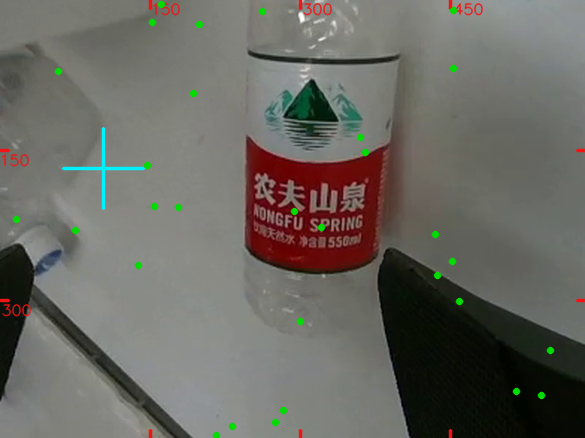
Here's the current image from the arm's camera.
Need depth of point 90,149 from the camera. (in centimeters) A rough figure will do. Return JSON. {"value_cm": 37}
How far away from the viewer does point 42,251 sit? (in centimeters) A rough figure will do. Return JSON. {"value_cm": 38}
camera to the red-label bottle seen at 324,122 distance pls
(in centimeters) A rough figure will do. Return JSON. {"value_cm": 23}
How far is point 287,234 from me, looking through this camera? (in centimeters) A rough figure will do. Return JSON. {"value_cm": 25}
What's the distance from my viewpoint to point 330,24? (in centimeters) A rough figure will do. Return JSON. {"value_cm": 22}
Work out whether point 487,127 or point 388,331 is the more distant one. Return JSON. {"value": "point 487,127"}
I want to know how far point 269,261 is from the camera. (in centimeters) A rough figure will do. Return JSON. {"value_cm": 26}
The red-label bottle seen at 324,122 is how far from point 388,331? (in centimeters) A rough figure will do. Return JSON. {"value_cm": 11}
